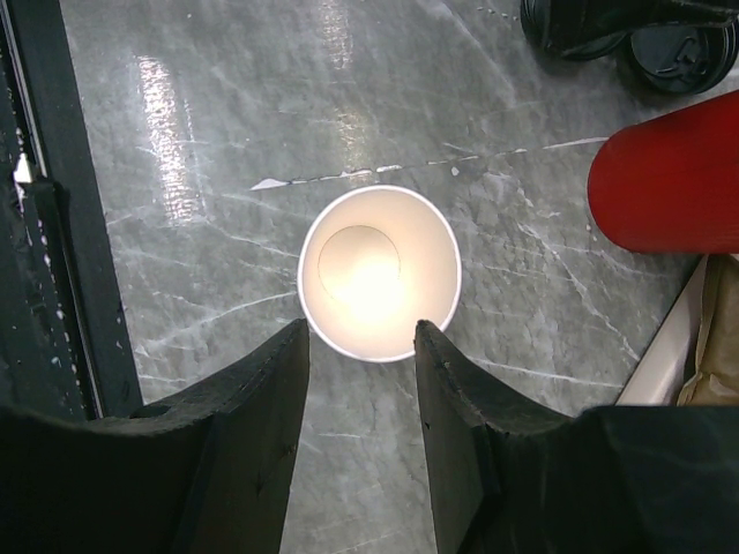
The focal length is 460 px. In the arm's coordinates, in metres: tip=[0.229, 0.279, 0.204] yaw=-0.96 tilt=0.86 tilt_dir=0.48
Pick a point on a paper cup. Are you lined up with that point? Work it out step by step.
Paper cup: pixel (381, 262)
Spot straight below the gripper: (333, 291)
Gap right in the picture ≈ 0.035 m
Gap up in the picture ≈ 0.022 m
Picture right, in the arm's axes = (cos(yaw), sin(yaw)) = (cos(-0.96), sin(-0.96)) = (0.574, -0.819)
Picture up, in the arm's axes = (-sin(yaw), cos(yaw)) = (0.819, 0.574)
Move = gap right × picture right + gap up × picture up = 0.035 × (0.574, -0.819) + 0.022 × (0.819, 0.574) = (0.038, -0.016) m
Target = tip + move = (0.229, 0.279) + (0.038, -0.016) = (0.267, 0.263) m
Length of the move = √(0.038² + (-0.016)²) = 0.041 m
Lined up (within 0.02 m)? 0.041 ≥ 0.02, so no
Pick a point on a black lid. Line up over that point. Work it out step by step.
Black lid: pixel (676, 60)
Spot straight below the gripper: (333, 291)
Gap right in the picture ≈ 0.272 m
Gap up in the picture ≈ 0.185 m
Picture right, in the arm's axes = (cos(yaw), sin(yaw)) = (cos(-0.96), sin(-0.96)) = (0.574, -0.819)
Picture up, in the arm's axes = (-sin(yaw), cos(yaw)) = (0.819, 0.574)
Move = gap right × picture right + gap up × picture up = 0.272 × (0.574, -0.819) + 0.185 × (0.819, 0.574) = (0.308, -0.117) m
Target = tip + move = (0.229, 0.279) + (0.308, -0.117) = (0.537, 0.162) m
Length of the move = √(0.308² + (-0.117)²) = 0.329 m
Lined up before moving (within 0.02 m)? 0.329 ≥ 0.02, so no
